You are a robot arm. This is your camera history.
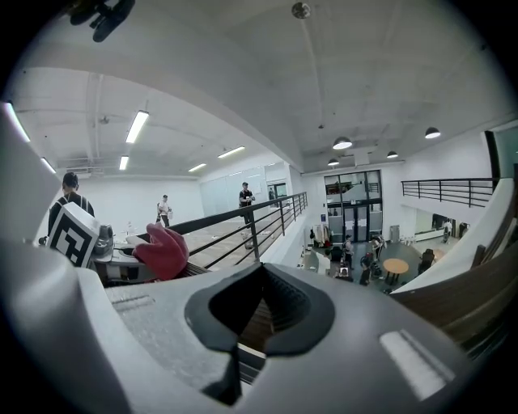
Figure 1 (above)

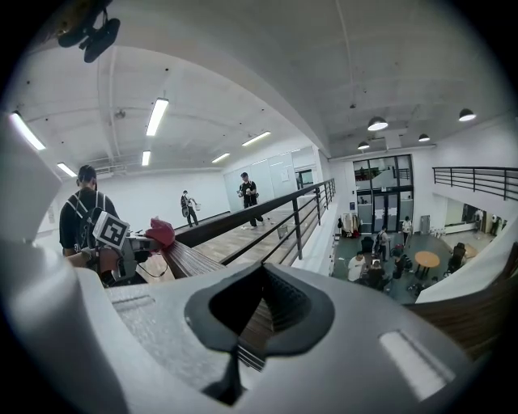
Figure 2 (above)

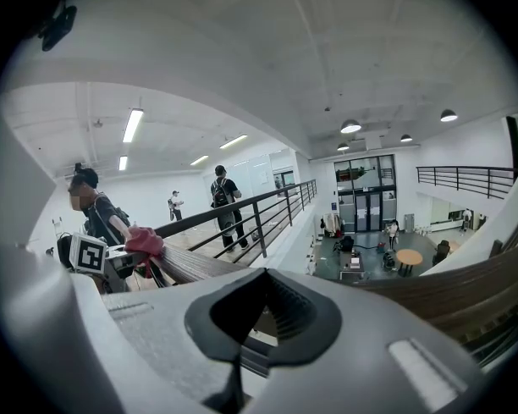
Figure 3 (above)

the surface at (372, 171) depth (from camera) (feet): 18
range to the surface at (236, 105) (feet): 4
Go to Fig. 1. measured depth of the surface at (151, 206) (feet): 15
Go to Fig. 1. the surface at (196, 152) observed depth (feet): 16
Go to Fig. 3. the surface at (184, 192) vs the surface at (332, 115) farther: surface at (184, 192)
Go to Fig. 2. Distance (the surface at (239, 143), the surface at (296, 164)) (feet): 10
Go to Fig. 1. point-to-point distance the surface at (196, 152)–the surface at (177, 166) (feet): 5
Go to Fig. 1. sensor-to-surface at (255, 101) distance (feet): 6
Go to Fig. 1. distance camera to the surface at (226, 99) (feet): 4
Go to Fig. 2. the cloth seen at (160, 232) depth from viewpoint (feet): 1
